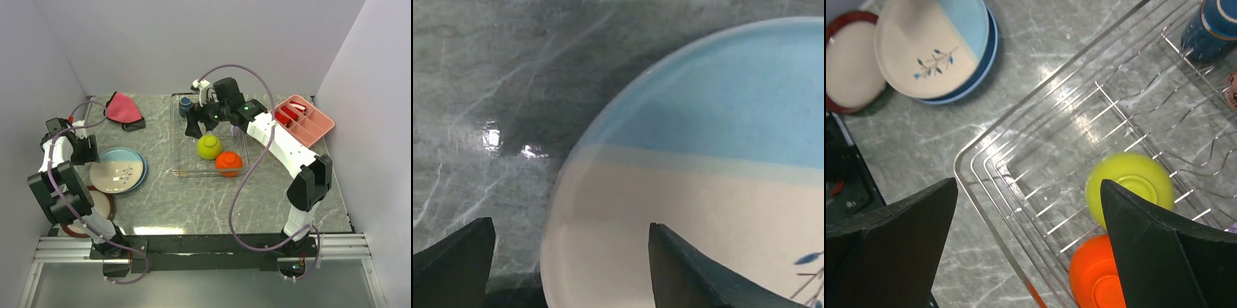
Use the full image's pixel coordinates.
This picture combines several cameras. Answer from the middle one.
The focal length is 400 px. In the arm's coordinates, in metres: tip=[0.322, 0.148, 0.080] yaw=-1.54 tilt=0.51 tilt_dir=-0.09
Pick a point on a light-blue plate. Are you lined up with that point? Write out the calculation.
Light-blue plate: at (743, 189)
Going straight down, the gripper lands at: (569, 198)
Offset right in the picture: about 0.076 m
Offset up in the picture: about 0.004 m
Picture right, in the arm's axes = (cos(yaw), sin(yaw)) = (cos(-1.54), sin(-1.54)) = (0.031, -1.000)
Picture up, in the arm's axes = (-sin(yaw), cos(yaw)) = (1.000, 0.031)
Move = offset right * picture right + offset up * picture up = 0.076 * (0.031, -1.000) + 0.004 * (1.000, 0.031) = (0.006, -0.076) m
Goal = tip + move = (0.322, 0.148) + (0.006, -0.076) = (0.328, 0.072) m
Distance to move = sqrt(0.006^2 + (-0.076)^2) = 0.076 m
Lined up (within 0.02 m)? 0.076 >= 0.02, so no
